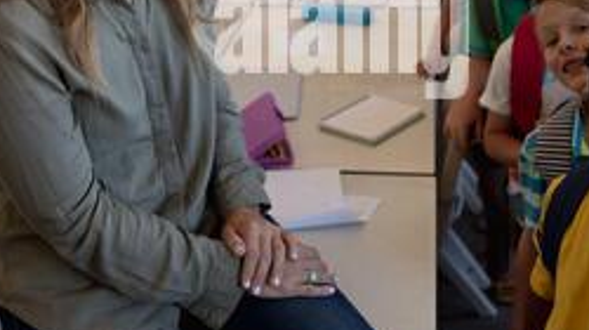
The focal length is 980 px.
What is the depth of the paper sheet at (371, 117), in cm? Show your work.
Endpoints: (319, 126), (424, 112)
True span ~ 22.1 cm
Span in pixels = sqrt((424 - 319)**2 + (126 - 112)**2) = 106 px
Depth = focal length * true span / span in pixels = 980 * 22.1 / 106 = 204.3 cm
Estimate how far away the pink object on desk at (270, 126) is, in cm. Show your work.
Endpoints: (263, 93), (282, 169)
True span ~ 15.2 cm
Span in pixels = sqrt((282 - 263)**2 + (169 - 93)**2) = 78 px
Depth = focal length * true span / span in pixels = 980 * 15.2 / 78 = 191.0 cm
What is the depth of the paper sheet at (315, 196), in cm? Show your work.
Endpoints: (270, 202), (378, 200)
True span ~ 18.6 cm
Span in pixels = sqrt((378 - 270)**2 + (202 - 200)**2) = 108 px
Depth = focal length * true span / span in pixels = 980 * 18.6 / 108 = 168.8 cm
